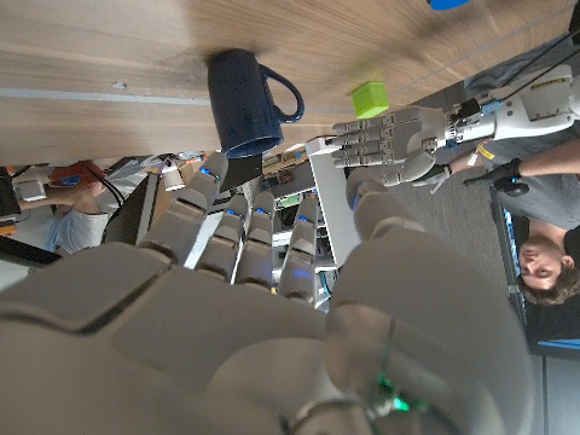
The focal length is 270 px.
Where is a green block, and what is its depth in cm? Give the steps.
Pixel: (369, 96)
Edges: (353, 103), (385, 95)
Span in the image = √((385 − 353)² + (103 − 95)²) = 33 px
Physical span ≈ 6.8 cm
Depth = focal length × physical span ÷ span in the image = 270 × 6.8 ÷ 33 = 55.6 cm
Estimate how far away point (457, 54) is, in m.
0.570
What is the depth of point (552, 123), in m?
0.404
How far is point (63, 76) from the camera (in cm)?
27.9
